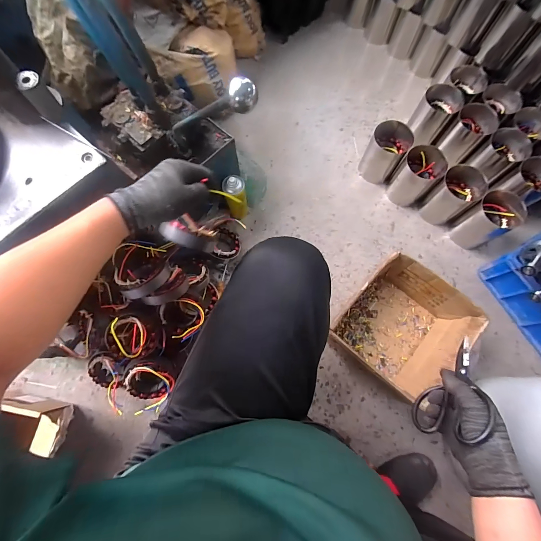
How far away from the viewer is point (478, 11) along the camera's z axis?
875 millimetres

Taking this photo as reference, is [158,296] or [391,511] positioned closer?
[391,511]

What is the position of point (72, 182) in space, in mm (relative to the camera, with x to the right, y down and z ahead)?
(-338, -150, 490)

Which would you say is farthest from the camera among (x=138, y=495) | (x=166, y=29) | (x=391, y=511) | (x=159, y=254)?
(x=166, y=29)

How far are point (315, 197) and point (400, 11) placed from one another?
0.78 metres

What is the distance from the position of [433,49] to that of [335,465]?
1359 mm

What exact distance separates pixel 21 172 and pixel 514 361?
126.6cm

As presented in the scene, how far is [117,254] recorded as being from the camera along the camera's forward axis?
0.70 meters

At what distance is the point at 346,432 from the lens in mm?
772

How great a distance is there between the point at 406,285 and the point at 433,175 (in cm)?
35.6

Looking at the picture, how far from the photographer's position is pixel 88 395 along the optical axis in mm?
796

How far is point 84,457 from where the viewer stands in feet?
2.51

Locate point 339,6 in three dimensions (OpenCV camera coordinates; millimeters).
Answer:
(295, -1124, 1226)

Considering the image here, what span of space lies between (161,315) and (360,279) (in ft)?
1.95

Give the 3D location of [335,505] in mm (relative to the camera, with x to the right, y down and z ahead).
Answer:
(64, 231, 282)

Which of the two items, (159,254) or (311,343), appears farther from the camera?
(159,254)

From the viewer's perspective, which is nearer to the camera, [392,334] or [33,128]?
[33,128]

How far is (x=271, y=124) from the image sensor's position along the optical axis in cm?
105.8

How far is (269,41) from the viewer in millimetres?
1183

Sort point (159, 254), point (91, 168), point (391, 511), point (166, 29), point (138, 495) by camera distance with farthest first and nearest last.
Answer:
point (166, 29)
point (159, 254)
point (91, 168)
point (391, 511)
point (138, 495)

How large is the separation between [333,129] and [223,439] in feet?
3.45

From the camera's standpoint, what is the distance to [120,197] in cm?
37.0

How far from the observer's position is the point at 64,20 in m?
0.58
